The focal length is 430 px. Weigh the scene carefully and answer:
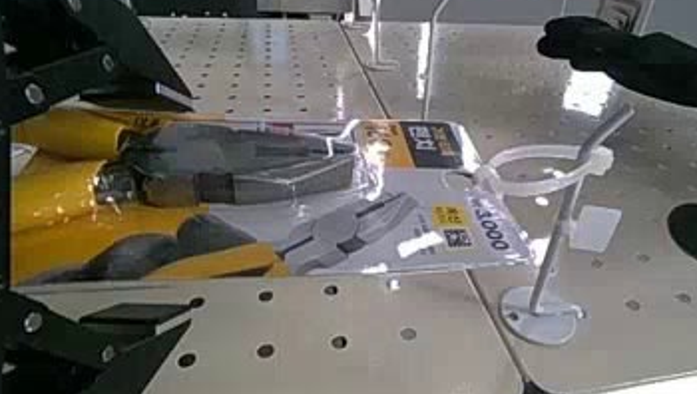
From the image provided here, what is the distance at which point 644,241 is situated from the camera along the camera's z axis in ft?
0.757

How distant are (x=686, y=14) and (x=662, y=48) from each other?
172.4 cm

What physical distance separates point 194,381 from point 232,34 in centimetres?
47.9

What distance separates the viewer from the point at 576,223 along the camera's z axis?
147mm

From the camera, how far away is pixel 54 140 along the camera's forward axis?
11.8 cm

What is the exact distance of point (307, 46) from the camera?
1.684 ft

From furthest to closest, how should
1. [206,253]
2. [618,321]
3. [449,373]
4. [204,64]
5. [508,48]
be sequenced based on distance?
[508,48] > [204,64] > [618,321] > [449,373] > [206,253]

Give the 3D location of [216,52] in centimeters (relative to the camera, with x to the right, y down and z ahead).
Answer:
(-14.3, -15.7, 48.1)

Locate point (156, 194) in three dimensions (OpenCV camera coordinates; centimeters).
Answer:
(-4.8, -0.1, 11.1)

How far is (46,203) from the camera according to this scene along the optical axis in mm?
101

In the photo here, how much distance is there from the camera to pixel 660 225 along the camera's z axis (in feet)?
0.800

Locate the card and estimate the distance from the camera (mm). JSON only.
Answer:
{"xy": [423, 146], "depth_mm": 146}

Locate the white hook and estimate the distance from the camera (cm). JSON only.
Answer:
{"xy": [542, 168], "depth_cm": 29.6}

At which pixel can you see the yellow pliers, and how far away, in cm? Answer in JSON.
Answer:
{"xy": [62, 197], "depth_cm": 10.3}

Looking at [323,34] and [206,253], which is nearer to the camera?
[206,253]

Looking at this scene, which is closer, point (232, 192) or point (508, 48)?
point (232, 192)

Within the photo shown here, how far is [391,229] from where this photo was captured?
0.114m

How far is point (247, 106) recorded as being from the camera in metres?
0.363

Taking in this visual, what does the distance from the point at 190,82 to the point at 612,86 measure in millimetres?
428

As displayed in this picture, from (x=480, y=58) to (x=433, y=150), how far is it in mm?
408
